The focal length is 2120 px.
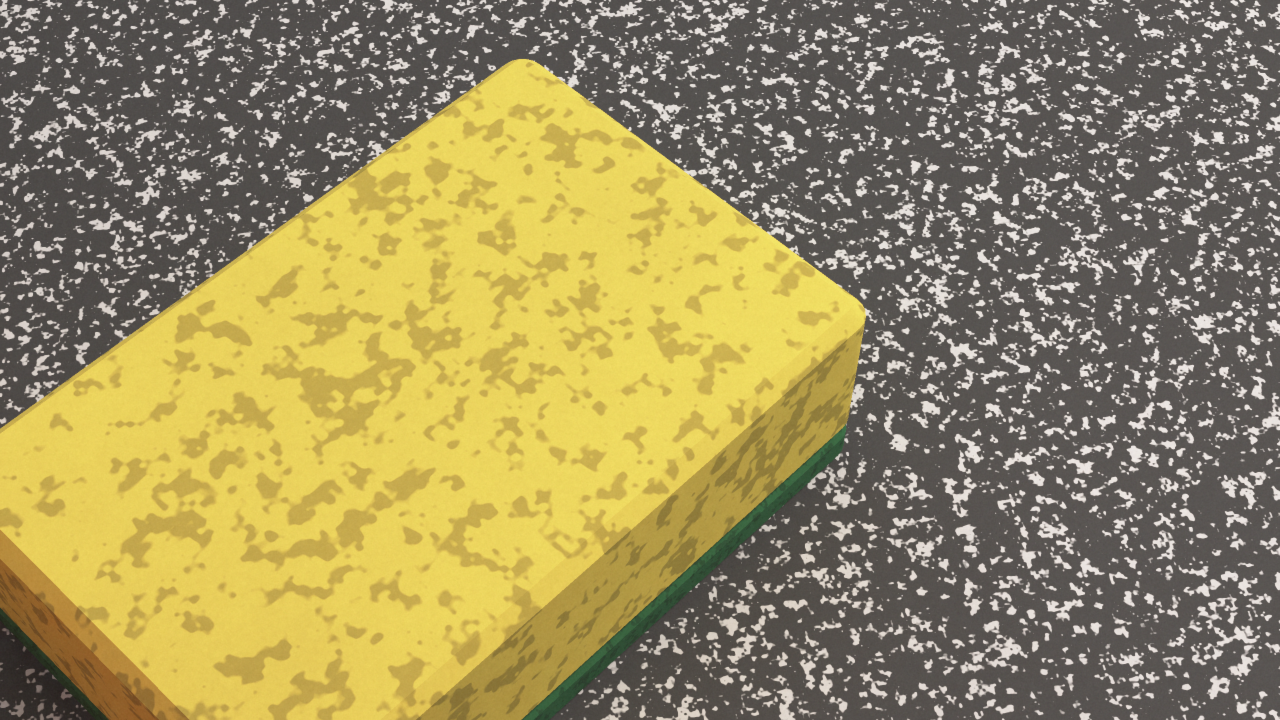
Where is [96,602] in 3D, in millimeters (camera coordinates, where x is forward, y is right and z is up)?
(244, -62, -28)

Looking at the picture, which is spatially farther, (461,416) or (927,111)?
(927,111)

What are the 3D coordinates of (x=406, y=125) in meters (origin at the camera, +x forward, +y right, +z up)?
(0.330, -0.036, 0.037)

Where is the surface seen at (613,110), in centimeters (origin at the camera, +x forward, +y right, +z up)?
(33.3, -0.4, 3.9)

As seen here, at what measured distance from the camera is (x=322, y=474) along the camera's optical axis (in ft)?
0.834

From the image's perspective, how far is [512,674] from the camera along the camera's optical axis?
0.826 ft

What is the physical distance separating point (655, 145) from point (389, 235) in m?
0.066

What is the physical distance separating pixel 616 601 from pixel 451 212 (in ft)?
0.183

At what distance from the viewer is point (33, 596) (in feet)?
0.814

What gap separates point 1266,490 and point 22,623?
16.7cm

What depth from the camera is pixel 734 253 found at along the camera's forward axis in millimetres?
275

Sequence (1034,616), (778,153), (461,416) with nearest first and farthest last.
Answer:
(461,416) → (1034,616) → (778,153)

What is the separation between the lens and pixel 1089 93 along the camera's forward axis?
337 mm

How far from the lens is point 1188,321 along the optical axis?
31.1 cm

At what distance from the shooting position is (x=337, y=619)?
0.243 meters

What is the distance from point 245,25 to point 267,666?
138 millimetres

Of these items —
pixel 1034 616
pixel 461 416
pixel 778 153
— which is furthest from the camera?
pixel 778 153

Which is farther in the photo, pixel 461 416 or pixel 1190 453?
pixel 1190 453

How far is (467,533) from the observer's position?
0.819 feet

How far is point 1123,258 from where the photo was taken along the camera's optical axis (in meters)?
0.318

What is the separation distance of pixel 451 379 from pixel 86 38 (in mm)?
115

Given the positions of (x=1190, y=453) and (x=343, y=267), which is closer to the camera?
(x=343, y=267)
